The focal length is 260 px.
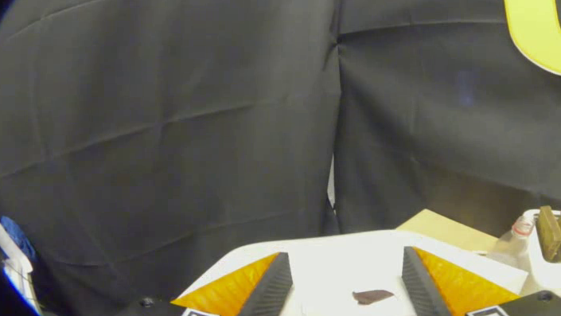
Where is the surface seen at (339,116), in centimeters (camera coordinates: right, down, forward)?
(16.6, -13.5, 70.1)

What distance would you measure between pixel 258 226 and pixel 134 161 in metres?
0.356

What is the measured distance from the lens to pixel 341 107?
2.243ft

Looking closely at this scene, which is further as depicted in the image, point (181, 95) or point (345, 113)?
point (345, 113)

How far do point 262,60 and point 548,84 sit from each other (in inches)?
22.58

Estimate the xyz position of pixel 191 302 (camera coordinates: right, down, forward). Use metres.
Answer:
(-0.045, 0.072, 0.093)

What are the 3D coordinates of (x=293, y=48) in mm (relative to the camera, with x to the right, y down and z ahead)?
(18, -282, 536)

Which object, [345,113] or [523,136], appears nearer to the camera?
[523,136]

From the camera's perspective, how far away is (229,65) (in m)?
0.514

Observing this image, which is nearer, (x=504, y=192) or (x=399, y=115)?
(x=504, y=192)

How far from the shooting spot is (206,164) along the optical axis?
563mm

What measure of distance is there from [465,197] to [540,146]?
0.683 feet

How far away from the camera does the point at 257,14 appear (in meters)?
0.490

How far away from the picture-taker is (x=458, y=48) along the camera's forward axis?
351 mm

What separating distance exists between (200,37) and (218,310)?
1.800ft

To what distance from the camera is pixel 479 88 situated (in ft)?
1.115

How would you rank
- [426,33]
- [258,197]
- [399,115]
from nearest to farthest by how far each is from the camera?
[426,33], [399,115], [258,197]

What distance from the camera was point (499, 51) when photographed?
0.918 feet

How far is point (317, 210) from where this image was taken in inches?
26.58

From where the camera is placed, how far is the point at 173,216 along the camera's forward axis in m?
0.568

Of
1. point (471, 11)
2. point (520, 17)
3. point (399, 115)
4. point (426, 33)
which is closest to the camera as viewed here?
point (520, 17)

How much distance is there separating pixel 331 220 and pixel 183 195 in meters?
0.419

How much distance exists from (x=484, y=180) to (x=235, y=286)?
1.619 ft
